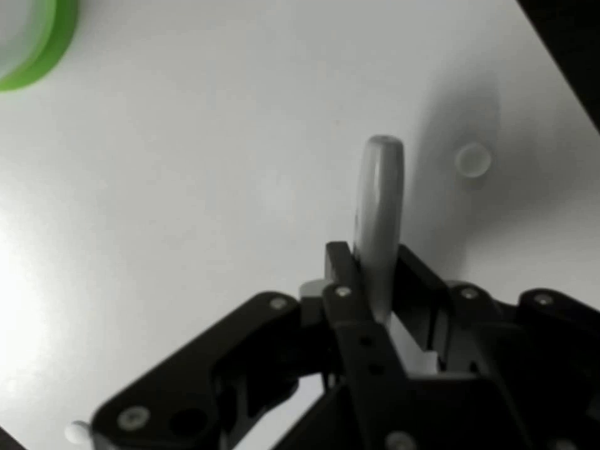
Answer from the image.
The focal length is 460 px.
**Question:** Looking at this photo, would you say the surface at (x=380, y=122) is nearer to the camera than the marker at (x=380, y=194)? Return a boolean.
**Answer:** false

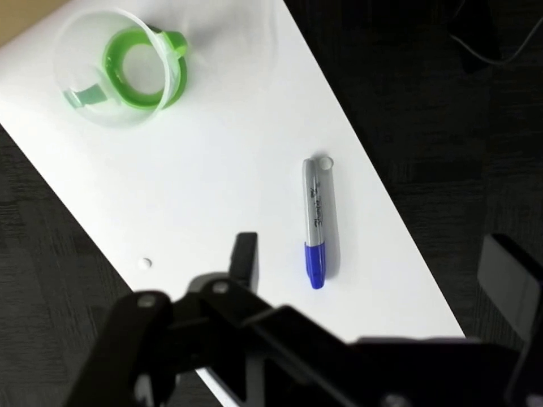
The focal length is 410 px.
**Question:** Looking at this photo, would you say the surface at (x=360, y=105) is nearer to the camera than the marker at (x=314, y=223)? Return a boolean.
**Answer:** false

